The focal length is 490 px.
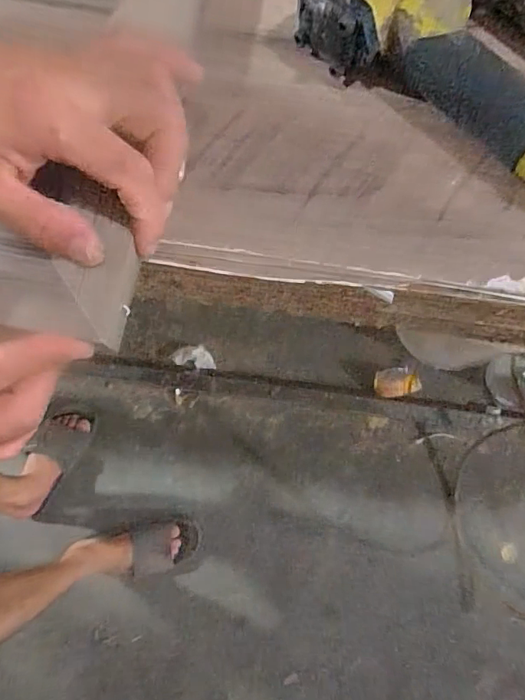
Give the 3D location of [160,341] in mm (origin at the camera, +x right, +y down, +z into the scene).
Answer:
(-232, -19, 1122)

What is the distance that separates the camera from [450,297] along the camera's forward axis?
258 mm

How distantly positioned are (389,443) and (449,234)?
87.2cm

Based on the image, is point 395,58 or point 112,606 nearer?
point 395,58

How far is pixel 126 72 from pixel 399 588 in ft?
3.493

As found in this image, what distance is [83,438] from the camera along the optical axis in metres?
1.078

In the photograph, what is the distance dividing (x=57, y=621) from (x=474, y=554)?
2.891ft

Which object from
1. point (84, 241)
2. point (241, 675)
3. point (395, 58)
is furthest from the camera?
point (241, 675)

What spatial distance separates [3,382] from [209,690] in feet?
3.389

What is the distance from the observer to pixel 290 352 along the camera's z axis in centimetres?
112.8

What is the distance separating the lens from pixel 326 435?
1088mm

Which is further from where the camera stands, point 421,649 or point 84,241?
point 421,649

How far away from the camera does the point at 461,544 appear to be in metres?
1.004

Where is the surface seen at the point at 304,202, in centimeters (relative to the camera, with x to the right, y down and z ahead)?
(2.3, -8.0, 26.8)

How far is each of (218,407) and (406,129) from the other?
0.883 metres

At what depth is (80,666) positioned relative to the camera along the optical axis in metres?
1.009

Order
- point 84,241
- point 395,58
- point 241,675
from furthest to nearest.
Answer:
1. point 241,675
2. point 395,58
3. point 84,241

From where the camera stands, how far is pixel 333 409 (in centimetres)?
108.9

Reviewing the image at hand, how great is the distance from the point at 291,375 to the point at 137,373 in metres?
0.345

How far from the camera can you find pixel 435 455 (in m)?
1.044

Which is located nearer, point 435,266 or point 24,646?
point 435,266

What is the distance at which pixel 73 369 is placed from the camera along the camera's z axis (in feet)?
3.519

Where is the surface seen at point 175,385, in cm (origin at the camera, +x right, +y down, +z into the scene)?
(-19.4, 8.0, 110.1)
